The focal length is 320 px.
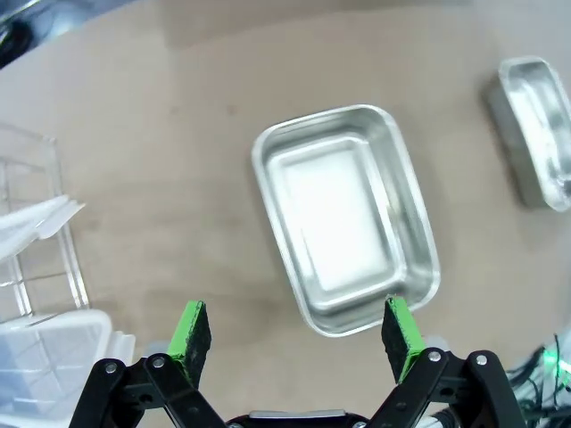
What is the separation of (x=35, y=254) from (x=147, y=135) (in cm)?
19.3

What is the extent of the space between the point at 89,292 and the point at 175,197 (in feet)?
0.464

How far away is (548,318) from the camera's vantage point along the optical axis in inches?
13.23

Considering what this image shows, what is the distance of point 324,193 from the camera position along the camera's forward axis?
1.037 feet

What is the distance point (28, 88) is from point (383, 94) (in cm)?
43.2

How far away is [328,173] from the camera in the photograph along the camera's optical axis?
0.317 m

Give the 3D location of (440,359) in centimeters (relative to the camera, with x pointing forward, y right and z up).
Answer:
(8.8, 4.9, -4.6)

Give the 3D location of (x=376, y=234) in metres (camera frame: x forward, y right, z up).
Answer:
(0.318, 0.091, -0.021)

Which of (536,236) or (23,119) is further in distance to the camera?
(536,236)

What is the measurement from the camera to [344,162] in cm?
31.9

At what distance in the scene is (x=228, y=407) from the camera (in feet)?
0.988

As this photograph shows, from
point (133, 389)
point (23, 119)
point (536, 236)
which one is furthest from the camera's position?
point (536, 236)

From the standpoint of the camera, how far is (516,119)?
299 mm

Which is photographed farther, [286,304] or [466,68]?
[466,68]

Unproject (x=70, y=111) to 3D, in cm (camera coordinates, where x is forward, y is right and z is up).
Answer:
(29.7, -24.5, 11.7)

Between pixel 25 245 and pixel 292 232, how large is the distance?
23.3cm

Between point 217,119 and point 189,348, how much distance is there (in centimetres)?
25.3

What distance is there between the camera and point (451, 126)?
33.2 cm

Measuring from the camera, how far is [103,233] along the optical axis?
0.297m

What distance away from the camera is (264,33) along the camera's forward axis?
12.52 inches

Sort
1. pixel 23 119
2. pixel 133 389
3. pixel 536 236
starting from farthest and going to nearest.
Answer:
pixel 536 236
pixel 23 119
pixel 133 389

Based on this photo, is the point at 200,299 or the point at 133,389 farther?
the point at 200,299

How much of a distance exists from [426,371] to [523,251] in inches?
14.30
